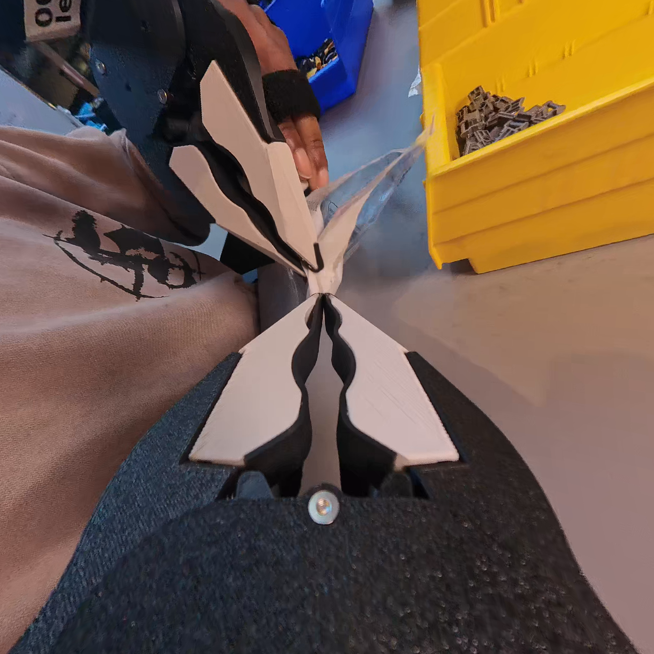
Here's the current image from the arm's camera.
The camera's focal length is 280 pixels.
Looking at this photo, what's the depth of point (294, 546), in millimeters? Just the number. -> 47
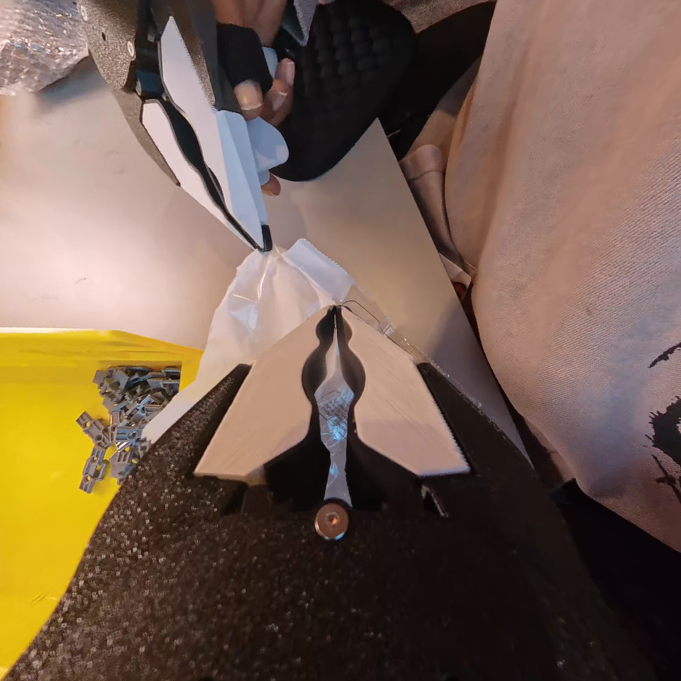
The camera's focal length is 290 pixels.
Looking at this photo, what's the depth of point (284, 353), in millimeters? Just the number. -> 102
